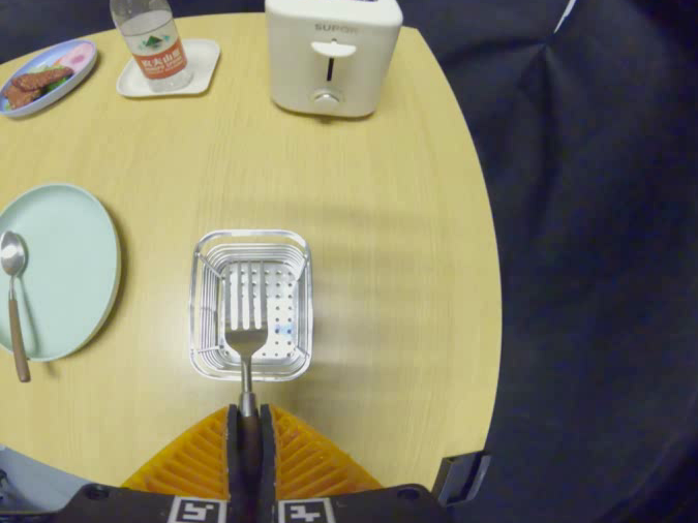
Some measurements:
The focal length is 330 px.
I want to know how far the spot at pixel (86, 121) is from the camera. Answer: It's 29.5 cm away.
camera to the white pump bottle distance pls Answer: This photo doesn't show any white pump bottle.
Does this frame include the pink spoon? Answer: no
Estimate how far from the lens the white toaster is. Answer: Depth: 23.3 cm.
